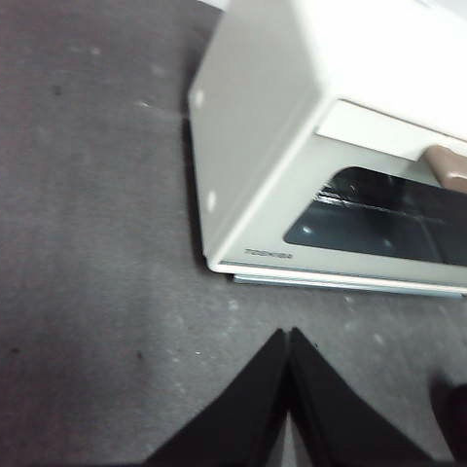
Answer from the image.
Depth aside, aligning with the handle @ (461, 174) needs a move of 98 mm right and 14 mm up.
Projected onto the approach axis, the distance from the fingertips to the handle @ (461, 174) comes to 146 mm.
